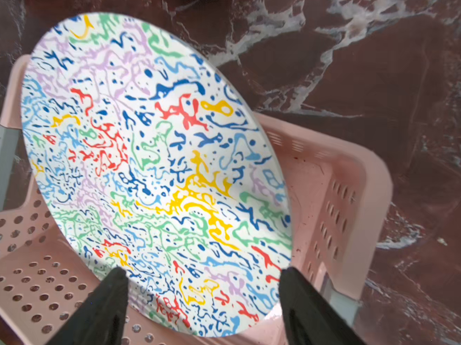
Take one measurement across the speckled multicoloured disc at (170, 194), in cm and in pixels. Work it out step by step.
Real span ≈ 22.9 cm
Edges: (62, 22), (252, 324)
Span in the image = √((252 - 62)² + (324 - 22)²) = 357 px
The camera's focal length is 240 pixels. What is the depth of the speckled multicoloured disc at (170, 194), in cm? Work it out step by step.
Distance from the camera = focal length × real span / span in the image = 240 × 22.9 / 357 = 15.4 cm
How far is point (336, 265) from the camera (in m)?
0.121
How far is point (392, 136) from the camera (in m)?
0.176
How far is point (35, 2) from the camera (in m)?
0.340
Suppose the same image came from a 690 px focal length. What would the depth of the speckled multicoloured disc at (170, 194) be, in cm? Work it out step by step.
Distance from the camera = focal length × real span / span in the image = 690 × 22.9 / 357 = 44.3 cm
